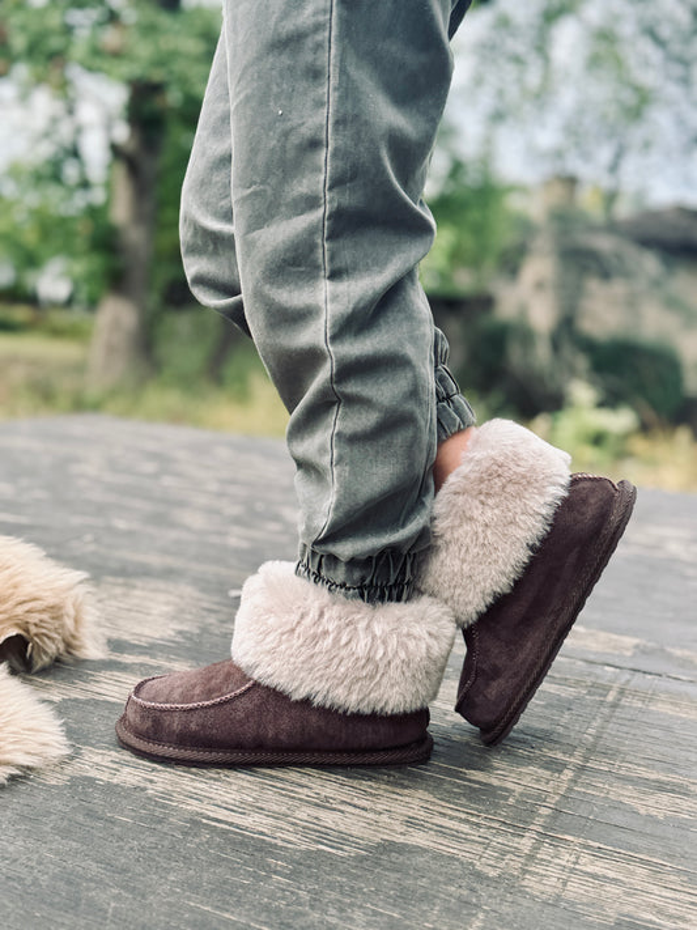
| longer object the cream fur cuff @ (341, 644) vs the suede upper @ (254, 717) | The suede upper |
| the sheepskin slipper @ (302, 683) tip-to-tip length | 283 millimetres |
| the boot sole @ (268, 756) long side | 251 millimetres |
